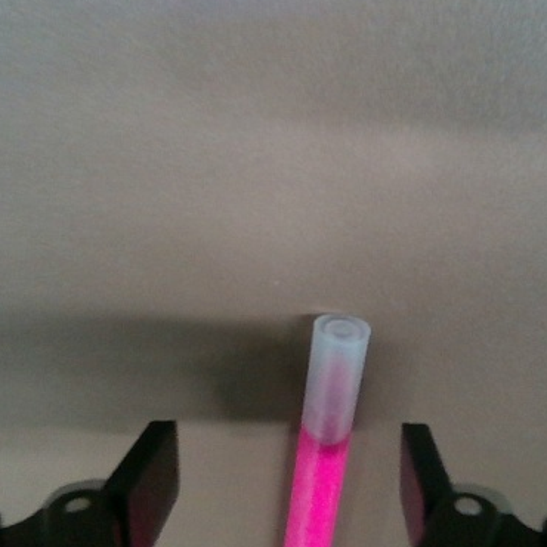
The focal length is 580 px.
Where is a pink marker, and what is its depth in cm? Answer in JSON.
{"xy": [317, 518], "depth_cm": 18.0}
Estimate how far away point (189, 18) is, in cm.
12.3
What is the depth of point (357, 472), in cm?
18.1
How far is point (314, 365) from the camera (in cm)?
16.0
